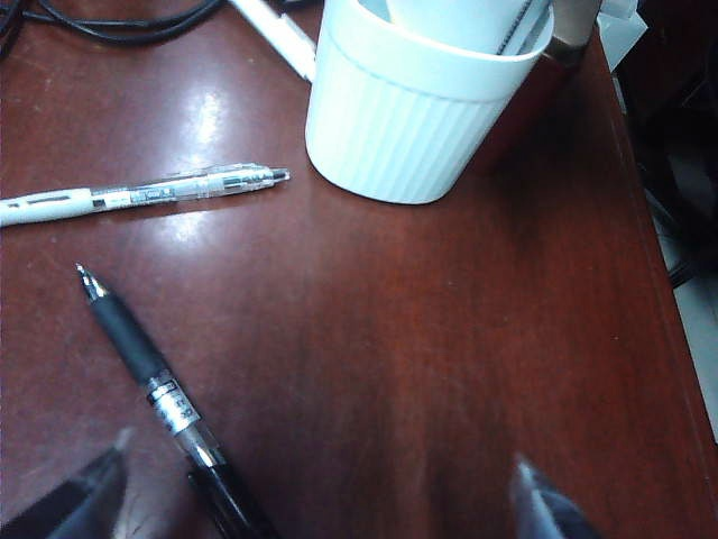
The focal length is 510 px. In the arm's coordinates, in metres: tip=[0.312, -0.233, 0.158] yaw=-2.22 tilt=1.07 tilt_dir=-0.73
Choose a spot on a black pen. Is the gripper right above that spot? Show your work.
Black pen: at (240, 519)
Going straight down, the gripper lands at: (293, 533)
Error right in the picture ≈ -0.019 m
Error up in the picture ≈ 0.003 m
Picture right, in the arm's axes = (cos(yaw), sin(yaw)) = (cos(-2.22), sin(-2.22)) = (-0.605, -0.797)
Picture up, in the arm's axes = (-sin(yaw), cos(yaw)) = (0.797, -0.605)
Move = error right * picture right + error up * picture up = -0.019 * (-0.605, -0.797) + 0.003 * (0.797, -0.605) = (0.014, 0.013) m
Goal = tip + move = (0.312, -0.233) + (0.014, 0.013) = (0.326, -0.220) m
Length of the move = sqrt(0.014^2 + 0.013^2) = 0.019 m
Lined up (within 0.02 m)? 0.019 < 0.02, so yes
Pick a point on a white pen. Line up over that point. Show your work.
White pen: at (238, 179)
Going straight down, the gripper lands at: (293, 533)
Error right in the picture ≈ -0.041 m
Error up in the picture ≈ 0.146 m
Picture right, in the arm's axes = (cos(yaw), sin(yaw)) = (cos(-2.22), sin(-2.22)) = (-0.605, -0.797)
Picture up, in the arm's axes = (-sin(yaw), cos(yaw)) = (0.797, -0.605)
Move = error right * picture right + error up * picture up = -0.041 * (-0.605, -0.797) + 0.146 * (0.797, -0.605) = (0.141, -0.056) m
Goal = tip + move = (0.312, -0.233) + (0.141, -0.056) = (0.453, -0.289) m
Length of the move = sqrt(0.141^2 + (-0.056)^2) = 0.152 m
Lined up before moving (within 0.02 m)? 0.152 >= 0.02, so no
